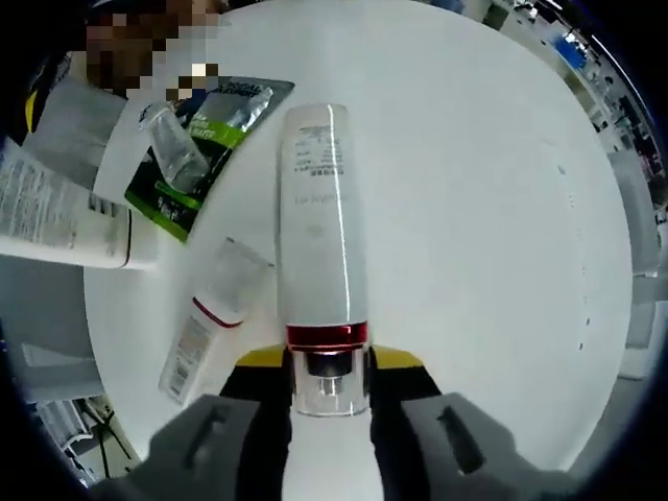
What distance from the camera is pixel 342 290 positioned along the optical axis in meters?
0.09

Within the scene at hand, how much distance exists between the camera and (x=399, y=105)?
14.7cm

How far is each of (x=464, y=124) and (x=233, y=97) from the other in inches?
8.19

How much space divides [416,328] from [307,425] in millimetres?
98

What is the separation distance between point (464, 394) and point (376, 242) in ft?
0.43

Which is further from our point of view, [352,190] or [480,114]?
[480,114]

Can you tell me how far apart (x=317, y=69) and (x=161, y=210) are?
185 mm

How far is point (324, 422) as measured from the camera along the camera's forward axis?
113mm

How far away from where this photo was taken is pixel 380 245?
0.13 metres

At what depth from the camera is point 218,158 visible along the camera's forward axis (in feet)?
0.45

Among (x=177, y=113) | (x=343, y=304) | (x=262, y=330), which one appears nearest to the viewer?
(x=343, y=304)

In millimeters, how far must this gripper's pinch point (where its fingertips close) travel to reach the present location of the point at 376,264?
49

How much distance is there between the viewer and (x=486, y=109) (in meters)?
0.15

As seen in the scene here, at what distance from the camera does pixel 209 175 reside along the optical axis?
13.5 centimetres

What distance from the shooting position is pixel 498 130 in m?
0.15

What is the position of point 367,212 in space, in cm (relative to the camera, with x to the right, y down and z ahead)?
(2.2, -2.3, 13.3)

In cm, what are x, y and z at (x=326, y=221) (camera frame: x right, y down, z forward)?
(-0.3, -1.2, 9.5)

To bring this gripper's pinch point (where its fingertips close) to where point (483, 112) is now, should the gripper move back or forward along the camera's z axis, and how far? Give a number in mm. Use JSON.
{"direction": "forward", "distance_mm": 23}

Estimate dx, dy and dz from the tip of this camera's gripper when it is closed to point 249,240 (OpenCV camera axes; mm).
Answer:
(-62, -61, 3)

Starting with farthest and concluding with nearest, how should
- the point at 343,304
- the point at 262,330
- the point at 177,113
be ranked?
the point at 177,113
the point at 262,330
the point at 343,304

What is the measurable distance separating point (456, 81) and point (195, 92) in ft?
0.91

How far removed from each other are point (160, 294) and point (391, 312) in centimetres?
16.3

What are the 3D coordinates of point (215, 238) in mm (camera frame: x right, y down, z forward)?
(-77, -8, 130)

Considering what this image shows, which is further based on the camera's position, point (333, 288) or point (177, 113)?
point (177, 113)

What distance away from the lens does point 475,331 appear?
0.12 metres

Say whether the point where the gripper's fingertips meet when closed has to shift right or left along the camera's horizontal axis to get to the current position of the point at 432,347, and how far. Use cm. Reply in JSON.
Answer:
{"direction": "right", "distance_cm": 5.3}

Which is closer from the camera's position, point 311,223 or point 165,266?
point 311,223
